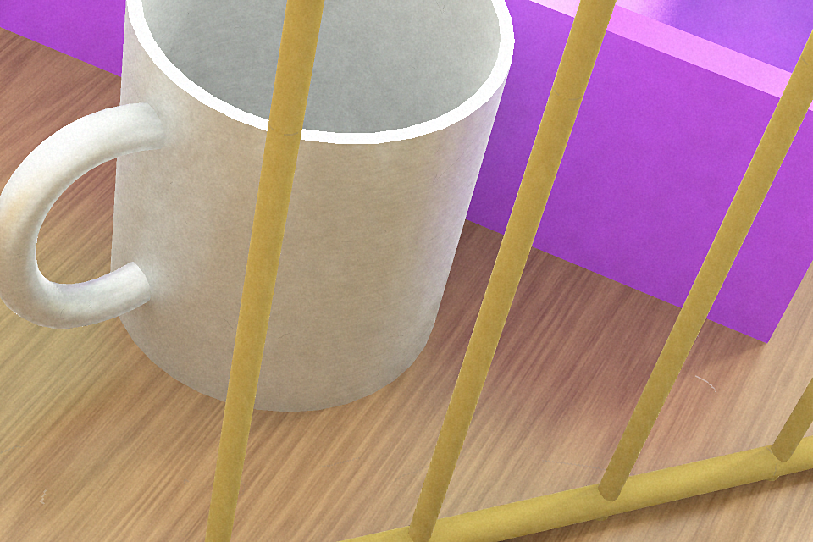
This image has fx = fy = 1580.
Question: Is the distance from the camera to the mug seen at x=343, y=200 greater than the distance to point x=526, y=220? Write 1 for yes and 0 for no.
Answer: 1

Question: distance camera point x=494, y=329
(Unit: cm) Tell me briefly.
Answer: 29.0 cm or so.

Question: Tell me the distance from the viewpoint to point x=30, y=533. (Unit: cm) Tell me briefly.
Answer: I'd estimate 33.8 cm.

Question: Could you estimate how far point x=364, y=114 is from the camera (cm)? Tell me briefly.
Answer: 40.3 cm.

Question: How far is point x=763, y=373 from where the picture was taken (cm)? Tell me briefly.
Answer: I'd say 40.7 cm.

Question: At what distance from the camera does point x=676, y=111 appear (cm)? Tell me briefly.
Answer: Depth: 37.6 cm.

